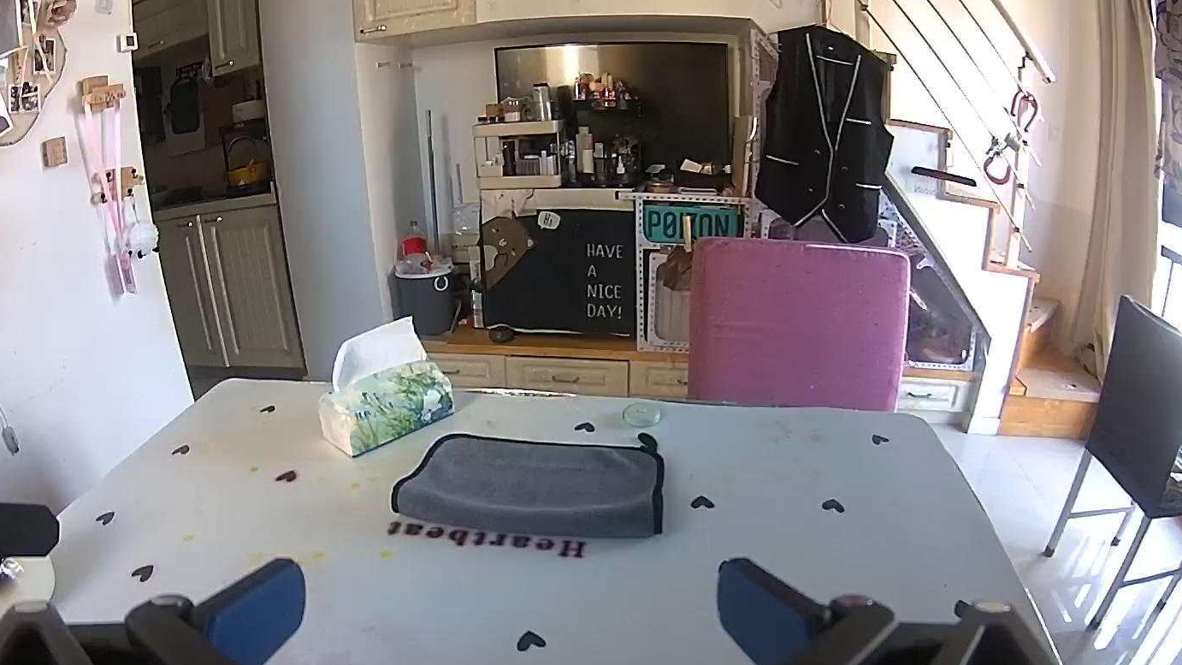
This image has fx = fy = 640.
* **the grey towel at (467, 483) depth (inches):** 29.1
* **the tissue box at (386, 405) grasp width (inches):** 3.7
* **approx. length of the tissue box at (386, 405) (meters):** 0.187
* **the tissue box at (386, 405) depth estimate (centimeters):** 83.0
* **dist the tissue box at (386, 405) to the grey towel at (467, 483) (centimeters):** 17.2
